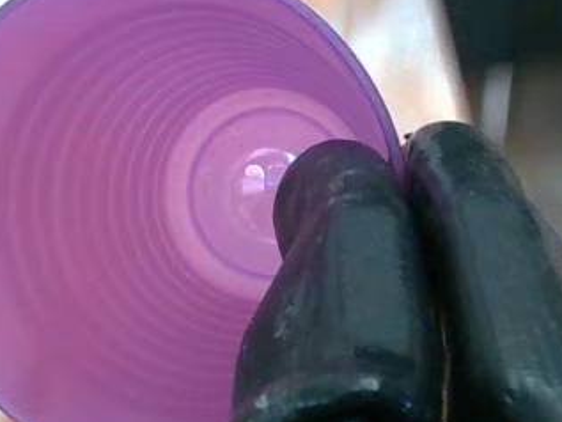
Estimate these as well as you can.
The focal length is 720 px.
Compare the point at [31, 238] with the point at [240, 240]: which one is closer to the camera? The point at [31, 238].
Is the point at [378, 101] in front of the point at [208, 247], as seen from the camera? Yes.
How far from the point at [378, 101] is the point at [208, 247]? 61 mm.
What distance separates the point at [281, 148] from the point at [31, 238]? 56 mm.
